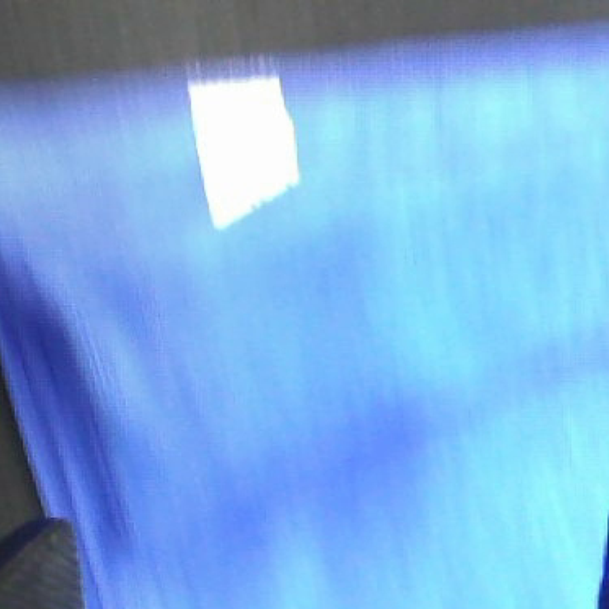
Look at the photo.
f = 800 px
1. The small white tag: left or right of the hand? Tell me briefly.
The small white tag? left.
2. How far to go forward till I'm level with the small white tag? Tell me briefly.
The small white tag: 11.2 cm.
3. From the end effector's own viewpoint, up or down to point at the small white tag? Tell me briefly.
Up, as the camera sees it.
